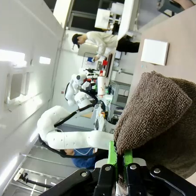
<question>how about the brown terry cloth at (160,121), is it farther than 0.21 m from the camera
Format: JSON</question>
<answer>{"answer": false}</answer>
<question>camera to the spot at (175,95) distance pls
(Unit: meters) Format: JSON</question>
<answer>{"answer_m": 0.10}</answer>
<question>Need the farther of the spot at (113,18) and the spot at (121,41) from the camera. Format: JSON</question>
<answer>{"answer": "spot at (113,18)"}</answer>
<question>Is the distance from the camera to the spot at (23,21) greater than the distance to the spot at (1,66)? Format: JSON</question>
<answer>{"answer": true}</answer>
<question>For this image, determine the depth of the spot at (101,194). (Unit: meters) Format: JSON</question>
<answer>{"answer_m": 0.08}</answer>
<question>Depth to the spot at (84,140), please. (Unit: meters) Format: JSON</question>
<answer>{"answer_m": 0.90}</answer>
